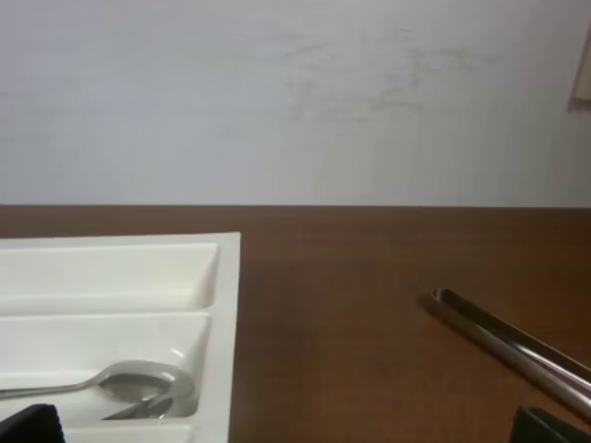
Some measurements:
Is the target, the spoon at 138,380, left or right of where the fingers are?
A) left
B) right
A
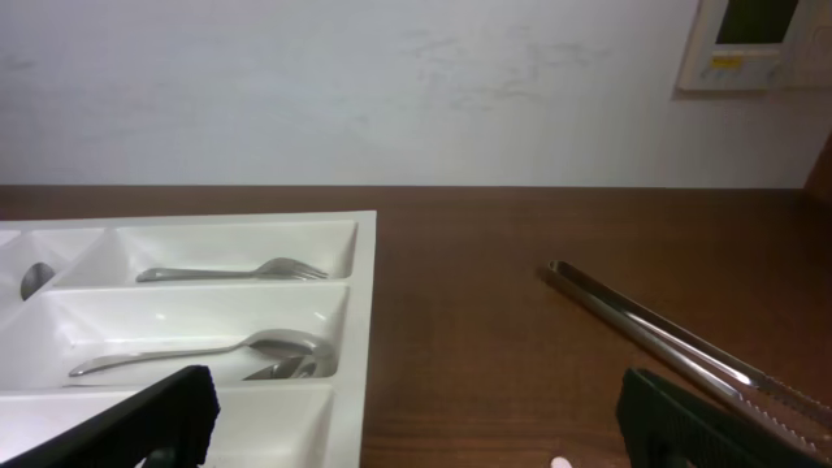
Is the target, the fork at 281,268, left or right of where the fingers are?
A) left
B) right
A
